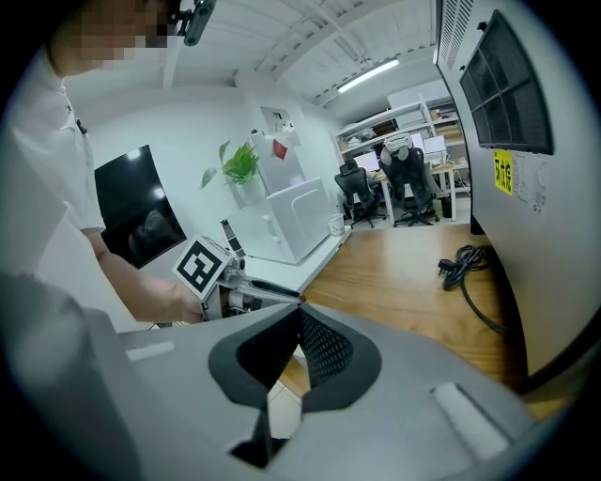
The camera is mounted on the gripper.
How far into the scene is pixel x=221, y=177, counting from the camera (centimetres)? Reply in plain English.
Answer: Pixel x=221, y=177 sits 123.1 cm from the camera.
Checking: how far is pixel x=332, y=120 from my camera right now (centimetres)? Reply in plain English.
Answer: Pixel x=332, y=120 lies at roughly 275.5 cm from the camera.
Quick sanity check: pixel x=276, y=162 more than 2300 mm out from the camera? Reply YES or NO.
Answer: NO
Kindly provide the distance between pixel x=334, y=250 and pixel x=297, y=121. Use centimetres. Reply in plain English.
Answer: Going straight from pixel x=334, y=250 to pixel x=297, y=121 covers 226.1 cm.
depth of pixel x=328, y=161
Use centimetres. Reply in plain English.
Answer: The depth of pixel x=328, y=161 is 244.3 cm.
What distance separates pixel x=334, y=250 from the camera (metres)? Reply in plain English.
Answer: The camera is separated from pixel x=334, y=250 by 0.531 m.
